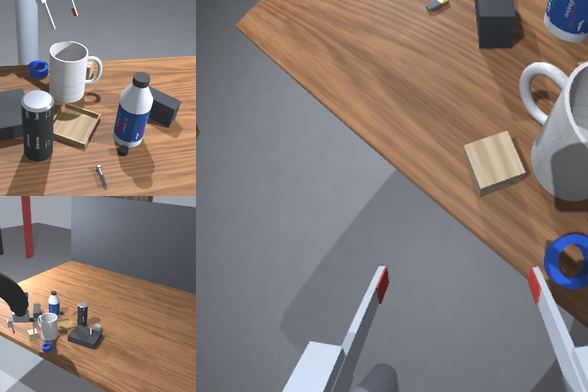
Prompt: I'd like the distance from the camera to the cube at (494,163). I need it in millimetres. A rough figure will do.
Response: Approximately 212 mm.

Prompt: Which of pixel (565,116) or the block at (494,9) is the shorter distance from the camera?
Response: Pixel (565,116).

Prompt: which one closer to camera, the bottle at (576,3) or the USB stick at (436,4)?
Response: The bottle.

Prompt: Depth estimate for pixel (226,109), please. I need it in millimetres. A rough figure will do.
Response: Approximately 1287 mm.

